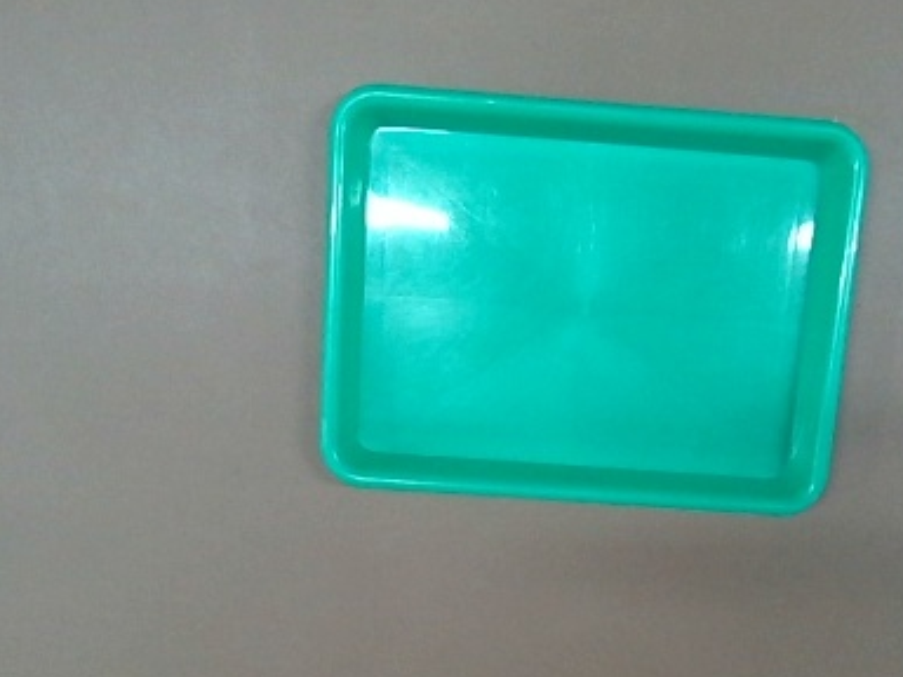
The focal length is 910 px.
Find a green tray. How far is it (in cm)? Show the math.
Position in the image: (596, 304)
Edges: (328, 283), (846, 321)
Apparent size = √((846 - 328)² + (321 - 283)²) = 519 px
Actual size ≈ 33.4 cm
Distance from the camera = focal length × actual size / apparent size = 910 × 33.4 / 519 = 58.6 cm
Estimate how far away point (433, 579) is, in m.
0.642
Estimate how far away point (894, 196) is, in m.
0.599
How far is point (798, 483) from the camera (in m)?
0.616
